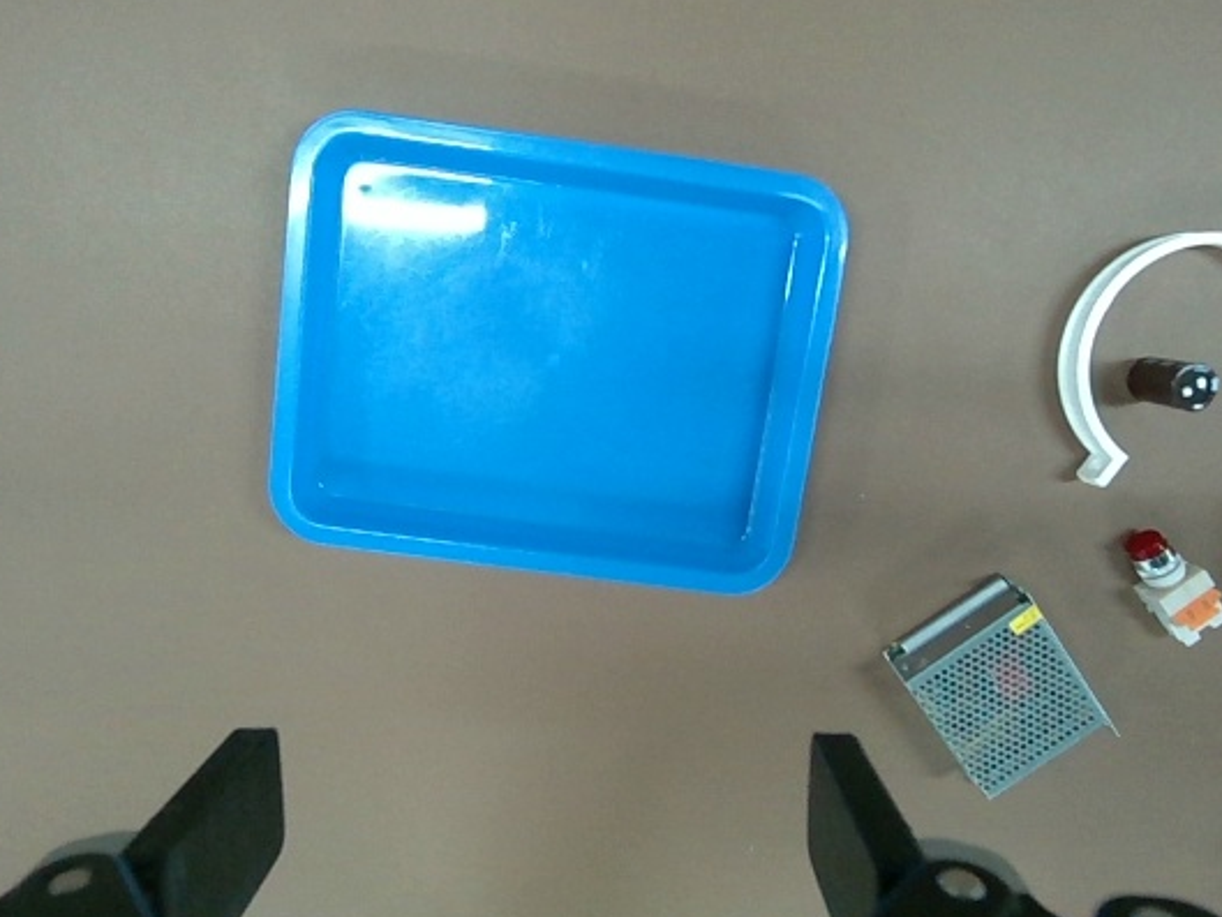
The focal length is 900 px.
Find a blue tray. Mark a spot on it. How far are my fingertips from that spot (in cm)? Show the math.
Where the fingertips would meet: at (544, 780), depth ≈ 16.4 cm
Blue tray: at (555, 345), depth ≈ 57.7 cm
Forward = object depth - fingertip depth = 57.7 - 16.4 = 41.3 cm
Right of the fingertips ≈ -1.9 cm
Down from the fingertips ≈ -12.4 cm
Distance = sqrt(forward^2 + right^2 + down^2) = sqrt(41.3^2 + (-1.9)^2 + (-12.4)^2) = 43.2 cm
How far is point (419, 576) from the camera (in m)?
0.603
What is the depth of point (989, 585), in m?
0.616
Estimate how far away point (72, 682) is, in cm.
60.8
